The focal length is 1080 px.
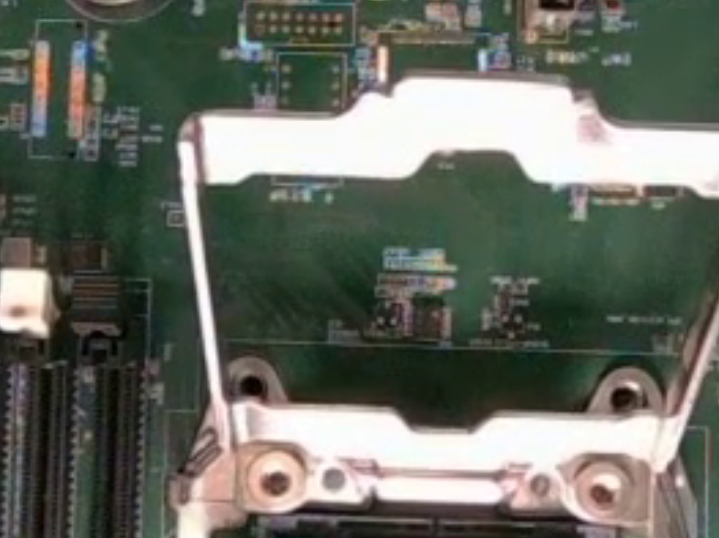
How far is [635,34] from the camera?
162mm

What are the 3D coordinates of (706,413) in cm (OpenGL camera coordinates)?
(5.1, -2.1, -16.0)

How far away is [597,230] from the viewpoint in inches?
6.37

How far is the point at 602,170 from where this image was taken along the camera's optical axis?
0.113m

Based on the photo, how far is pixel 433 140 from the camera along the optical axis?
11.0cm

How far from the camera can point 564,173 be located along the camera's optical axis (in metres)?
0.113

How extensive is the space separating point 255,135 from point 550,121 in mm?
30

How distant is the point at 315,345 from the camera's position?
162 mm

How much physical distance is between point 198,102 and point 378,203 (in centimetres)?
3.1

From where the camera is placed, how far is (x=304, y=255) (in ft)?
0.533

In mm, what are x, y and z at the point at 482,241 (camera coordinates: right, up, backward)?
(18, 4, -162)

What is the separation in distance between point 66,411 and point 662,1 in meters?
0.108

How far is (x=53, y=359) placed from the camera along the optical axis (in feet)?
0.522

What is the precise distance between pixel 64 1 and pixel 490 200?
0.072 m

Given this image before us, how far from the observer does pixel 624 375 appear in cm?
15.9

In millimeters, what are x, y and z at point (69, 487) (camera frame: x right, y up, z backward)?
(-43, -32, -160)

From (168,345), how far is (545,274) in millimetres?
57

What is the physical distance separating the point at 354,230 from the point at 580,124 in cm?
6.0
